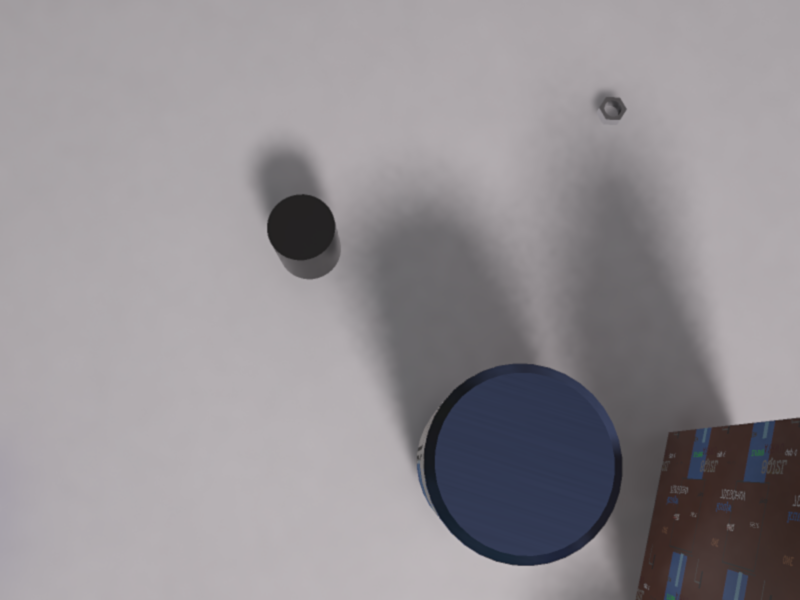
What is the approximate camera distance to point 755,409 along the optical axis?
1.386 feet

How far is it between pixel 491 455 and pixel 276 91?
0.800ft

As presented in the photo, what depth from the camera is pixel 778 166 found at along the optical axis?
44.7 centimetres

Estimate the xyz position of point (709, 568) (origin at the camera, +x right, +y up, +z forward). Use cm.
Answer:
(12.0, -10.4, 32.6)

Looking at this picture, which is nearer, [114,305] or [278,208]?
[278,208]

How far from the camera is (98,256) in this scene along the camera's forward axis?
0.436m

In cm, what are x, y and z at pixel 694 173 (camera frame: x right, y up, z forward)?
(15.6, 6.7, 44.6)

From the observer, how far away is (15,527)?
0.410 metres

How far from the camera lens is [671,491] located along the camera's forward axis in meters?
0.393

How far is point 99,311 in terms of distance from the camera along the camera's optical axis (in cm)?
43.1

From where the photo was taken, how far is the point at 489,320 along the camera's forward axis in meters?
0.431

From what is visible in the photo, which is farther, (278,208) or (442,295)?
(442,295)

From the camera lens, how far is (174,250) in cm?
43.7

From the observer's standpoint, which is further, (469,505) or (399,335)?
(399,335)

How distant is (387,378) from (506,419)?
0.400ft

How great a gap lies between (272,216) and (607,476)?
0.633ft
